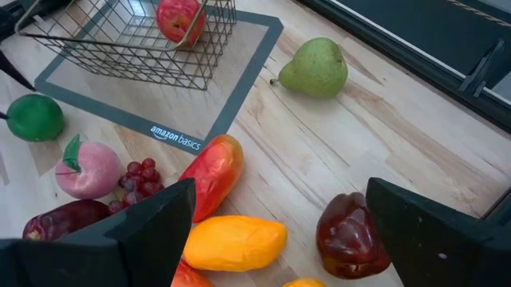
Would pulling the red fruit seen at (x=133, y=166) toward the matte green pear seen at (x=313, y=75) mean dragging it to the right in the image?
yes
Going sideways from the left border of the picture to the red fruit seen at (x=133, y=166), would the path cross the matte green pear seen at (x=313, y=75)'s horizontal position?
no
Towing the matte green pear seen at (x=313, y=75) and the dark red pepper seen at (x=355, y=258) away from the lens together, is the matte green pear seen at (x=313, y=75) the trailing one?
no
Which of the gripper's sides, left or right, faces away from the dark red pepper seen at (x=355, y=258) from the wrist camera's view?
left
If you index the photo as a matrix with rows counted from the top, does the dark red pepper seen at (x=355, y=258) sit in a later row than the matte green pear seen at (x=313, y=75)?
yes
